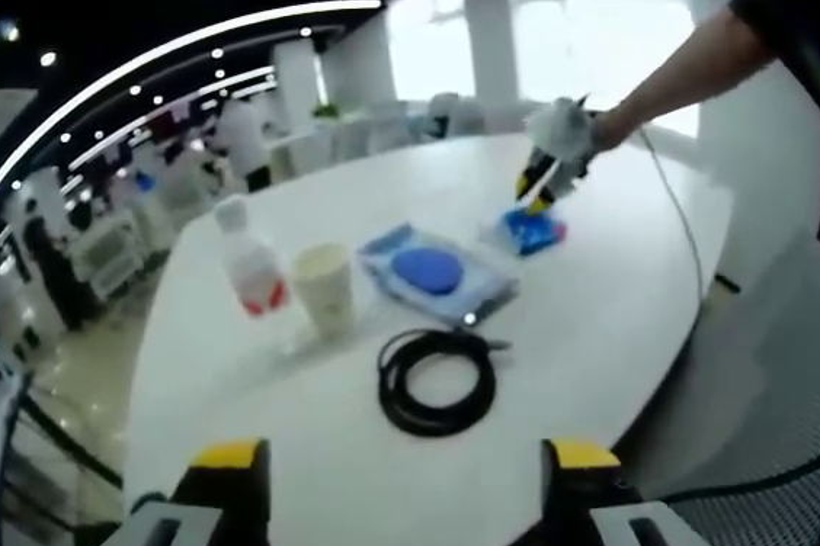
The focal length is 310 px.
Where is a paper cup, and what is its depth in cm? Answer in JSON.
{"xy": [322, 278], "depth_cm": 29.2}
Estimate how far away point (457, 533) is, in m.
0.171
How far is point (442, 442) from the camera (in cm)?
23.0
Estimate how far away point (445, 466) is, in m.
0.214
